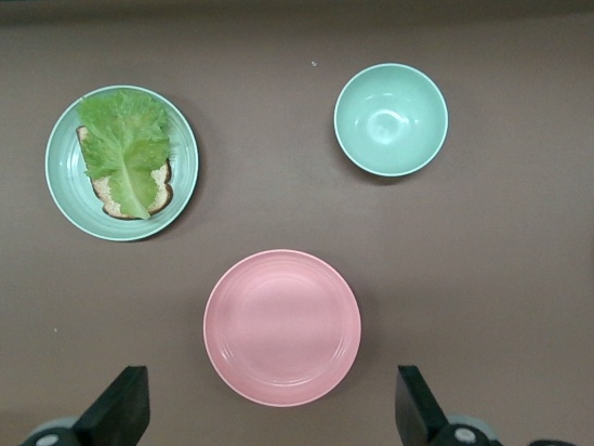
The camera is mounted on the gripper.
1. How far from the spot at (165,408) is the round pink plate at (284,328)? Answer in a sentence.
The distance separating the round pink plate at (284,328) and the spot at (165,408) is roughly 191 millimeters.
2. How far does the camera sit from the round pink plate at (284,328)? Answer in a sentence.
The depth of the round pink plate at (284,328) is 548 millimeters.
3. I need the actual distance from the spot at (210,174) to the spot at (277,376), not the on-screen one. Answer in a sentence.
Measured point to point, the spot at (210,174) and the spot at (277,376) are 277 millimeters apart.
4. What is the depth value of the spot at (194,204)? Answer in a sentence.
Measured from the camera, the spot at (194,204) is 555 millimeters away.
